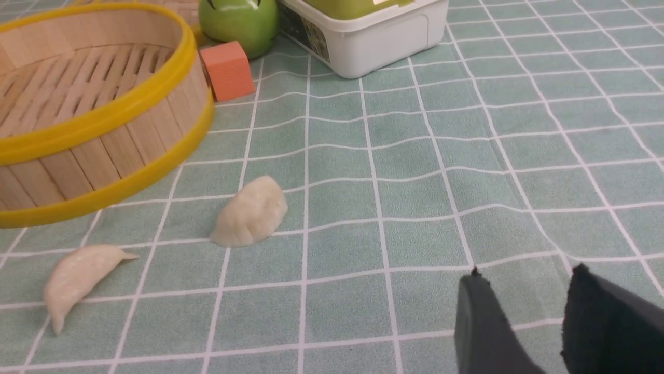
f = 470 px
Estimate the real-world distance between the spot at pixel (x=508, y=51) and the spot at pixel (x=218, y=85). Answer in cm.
~27.2 centimetres
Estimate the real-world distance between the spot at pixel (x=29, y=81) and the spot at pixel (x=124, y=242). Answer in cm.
~22.4 centimetres
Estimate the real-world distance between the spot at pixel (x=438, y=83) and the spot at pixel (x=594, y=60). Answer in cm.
~14.1 centimetres
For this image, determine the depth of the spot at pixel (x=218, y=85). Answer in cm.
~41.6 centimetres
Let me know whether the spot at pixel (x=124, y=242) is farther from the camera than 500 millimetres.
No
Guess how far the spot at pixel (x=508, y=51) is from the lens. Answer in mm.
~448 millimetres
